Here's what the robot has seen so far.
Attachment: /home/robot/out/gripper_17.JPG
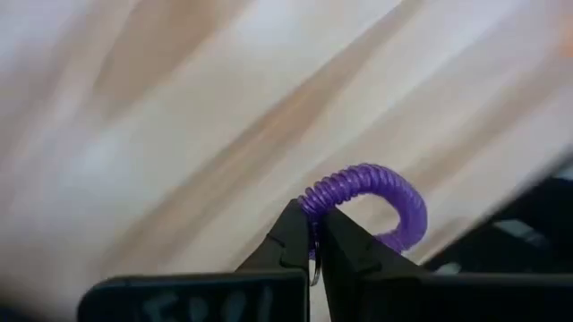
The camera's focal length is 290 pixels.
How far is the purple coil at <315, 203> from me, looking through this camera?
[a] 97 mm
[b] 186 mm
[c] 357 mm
a
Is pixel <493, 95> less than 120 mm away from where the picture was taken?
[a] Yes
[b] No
b
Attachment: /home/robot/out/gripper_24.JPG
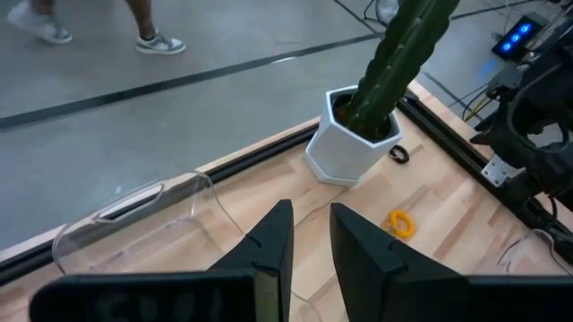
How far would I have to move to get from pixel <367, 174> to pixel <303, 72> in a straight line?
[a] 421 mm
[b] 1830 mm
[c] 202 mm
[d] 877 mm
b
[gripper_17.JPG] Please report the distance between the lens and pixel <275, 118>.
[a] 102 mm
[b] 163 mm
b
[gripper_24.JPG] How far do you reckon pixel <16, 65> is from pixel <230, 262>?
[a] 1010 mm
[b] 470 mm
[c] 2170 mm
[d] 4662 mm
c
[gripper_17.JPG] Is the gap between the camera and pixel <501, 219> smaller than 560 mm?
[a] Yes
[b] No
a
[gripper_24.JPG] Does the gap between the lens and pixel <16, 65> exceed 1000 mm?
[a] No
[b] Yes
b
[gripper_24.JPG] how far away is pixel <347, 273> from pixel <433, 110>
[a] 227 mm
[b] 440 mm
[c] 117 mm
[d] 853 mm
d
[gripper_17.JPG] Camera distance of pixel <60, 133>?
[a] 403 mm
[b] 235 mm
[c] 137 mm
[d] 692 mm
c
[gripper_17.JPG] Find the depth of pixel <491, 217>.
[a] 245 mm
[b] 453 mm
a
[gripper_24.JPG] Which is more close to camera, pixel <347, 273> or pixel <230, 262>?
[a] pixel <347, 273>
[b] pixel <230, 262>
b
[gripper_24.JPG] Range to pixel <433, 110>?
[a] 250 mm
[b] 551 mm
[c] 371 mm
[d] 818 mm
d
